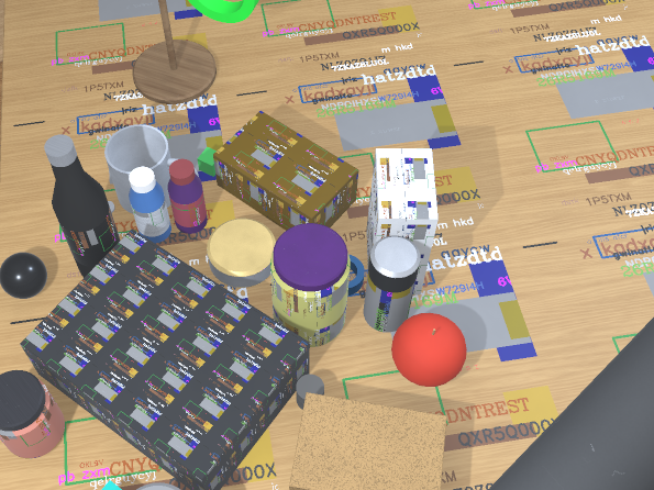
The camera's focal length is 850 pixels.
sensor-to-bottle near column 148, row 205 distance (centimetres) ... 101
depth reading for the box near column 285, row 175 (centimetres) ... 105
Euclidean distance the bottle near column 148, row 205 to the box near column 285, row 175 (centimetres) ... 17
